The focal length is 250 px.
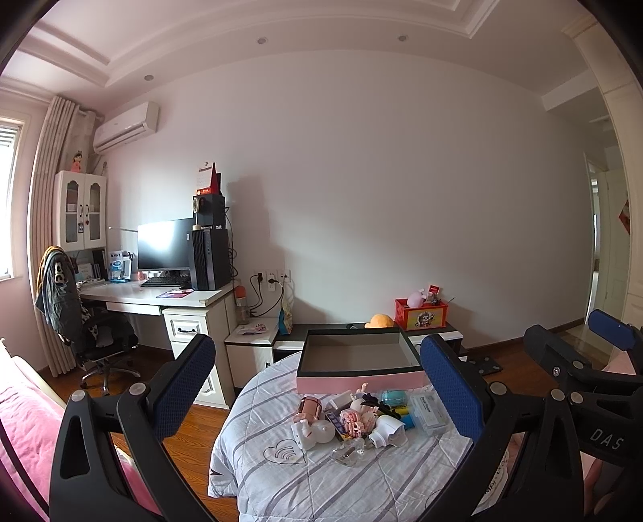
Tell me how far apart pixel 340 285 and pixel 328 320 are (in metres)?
0.27

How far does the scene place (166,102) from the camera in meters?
1.60

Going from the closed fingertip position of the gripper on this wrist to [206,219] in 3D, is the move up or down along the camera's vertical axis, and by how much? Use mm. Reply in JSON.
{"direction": "up", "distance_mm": 309}

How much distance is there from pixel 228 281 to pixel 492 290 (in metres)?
2.06

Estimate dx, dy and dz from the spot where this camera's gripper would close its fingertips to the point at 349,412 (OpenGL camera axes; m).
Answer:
(0.056, -0.215, -0.228)

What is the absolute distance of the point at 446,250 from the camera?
164.7 cm

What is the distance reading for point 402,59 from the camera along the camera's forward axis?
1470mm

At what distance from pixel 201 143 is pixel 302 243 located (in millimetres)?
1147

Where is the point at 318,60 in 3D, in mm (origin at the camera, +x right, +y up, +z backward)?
(26, 1674, -1516)

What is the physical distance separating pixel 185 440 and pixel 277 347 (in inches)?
31.74

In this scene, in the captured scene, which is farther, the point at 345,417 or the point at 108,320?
the point at 108,320

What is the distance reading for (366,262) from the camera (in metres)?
1.68

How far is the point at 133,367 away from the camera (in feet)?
5.08

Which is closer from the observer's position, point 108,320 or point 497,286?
point 108,320

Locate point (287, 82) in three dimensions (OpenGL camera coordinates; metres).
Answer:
(-0.218, 1.435, -1.555)

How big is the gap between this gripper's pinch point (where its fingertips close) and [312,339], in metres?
0.61

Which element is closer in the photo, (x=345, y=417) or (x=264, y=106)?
(x=345, y=417)

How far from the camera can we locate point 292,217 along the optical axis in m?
1.67

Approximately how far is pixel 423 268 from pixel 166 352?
2294 millimetres

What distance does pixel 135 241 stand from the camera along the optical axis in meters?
1.75

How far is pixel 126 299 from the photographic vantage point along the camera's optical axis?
1.21 metres

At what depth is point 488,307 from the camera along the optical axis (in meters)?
1.68

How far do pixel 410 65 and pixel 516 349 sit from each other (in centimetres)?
267.5

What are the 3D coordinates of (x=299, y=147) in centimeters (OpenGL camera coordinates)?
(-11.4, 82.8, -161.7)

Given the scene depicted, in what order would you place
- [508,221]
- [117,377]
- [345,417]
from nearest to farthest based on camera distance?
[345,417] < [117,377] < [508,221]

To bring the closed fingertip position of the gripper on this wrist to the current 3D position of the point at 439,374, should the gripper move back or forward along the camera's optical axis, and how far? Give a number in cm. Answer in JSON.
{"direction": "back", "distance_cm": 4.1}

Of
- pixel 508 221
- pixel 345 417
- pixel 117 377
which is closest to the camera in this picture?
pixel 345 417
